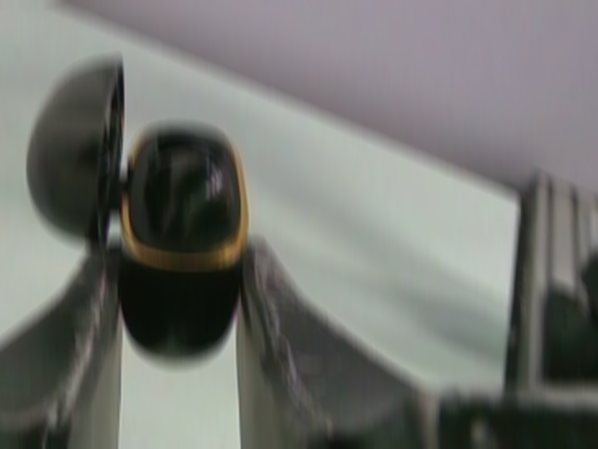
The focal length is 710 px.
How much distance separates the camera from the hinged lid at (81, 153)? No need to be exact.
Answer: 0.11 meters
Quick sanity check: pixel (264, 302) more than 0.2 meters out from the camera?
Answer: no
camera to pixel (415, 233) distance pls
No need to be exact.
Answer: 0.77 meters
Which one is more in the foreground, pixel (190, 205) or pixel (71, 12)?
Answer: pixel (190, 205)
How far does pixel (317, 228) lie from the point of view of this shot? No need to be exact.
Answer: 0.72 meters
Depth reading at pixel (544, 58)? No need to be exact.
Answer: 0.85 meters
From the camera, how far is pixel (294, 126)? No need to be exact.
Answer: 0.86 meters
